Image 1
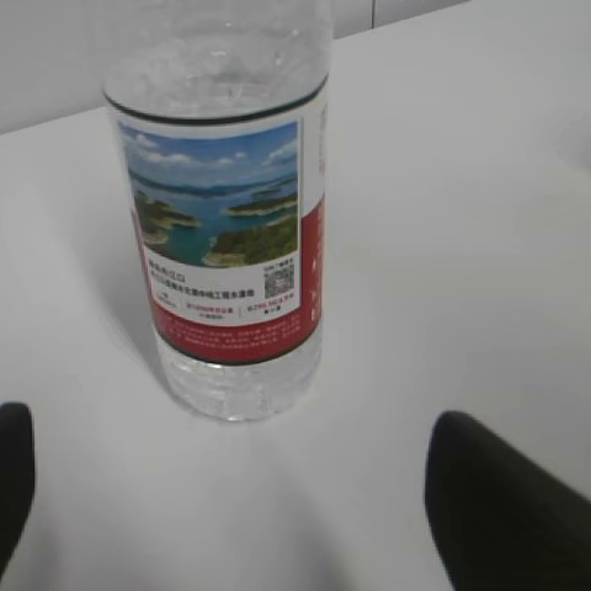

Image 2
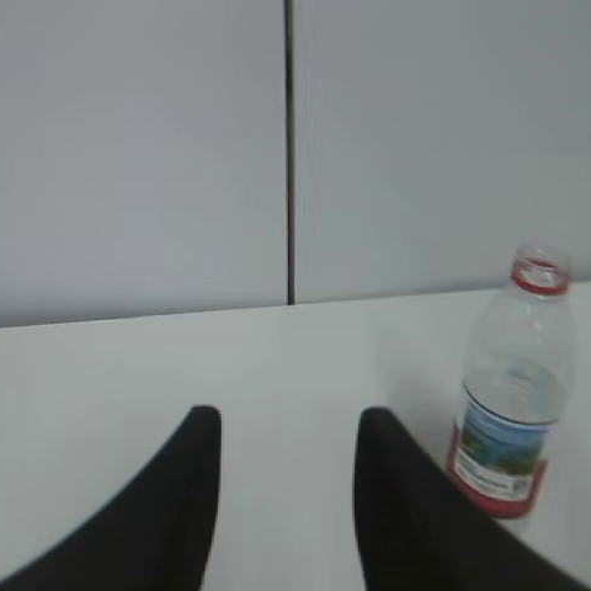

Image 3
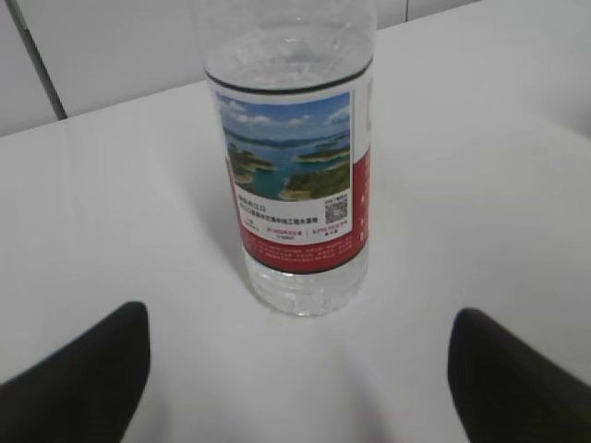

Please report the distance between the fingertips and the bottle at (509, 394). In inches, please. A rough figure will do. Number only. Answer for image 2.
11
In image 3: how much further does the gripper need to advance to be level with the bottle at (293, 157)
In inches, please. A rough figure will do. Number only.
2
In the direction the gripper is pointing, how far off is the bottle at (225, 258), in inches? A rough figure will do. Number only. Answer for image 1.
2
